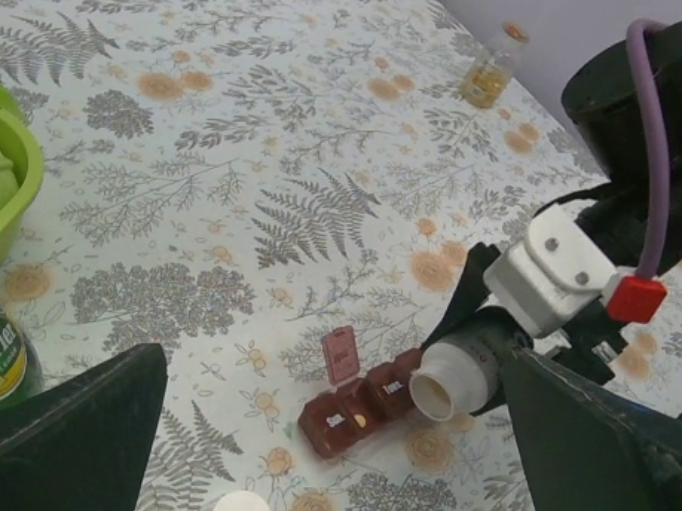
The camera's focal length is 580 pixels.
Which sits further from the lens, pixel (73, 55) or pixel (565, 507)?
pixel (73, 55)

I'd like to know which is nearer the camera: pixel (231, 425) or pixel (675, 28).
pixel (675, 28)

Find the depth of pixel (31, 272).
40.5 cm

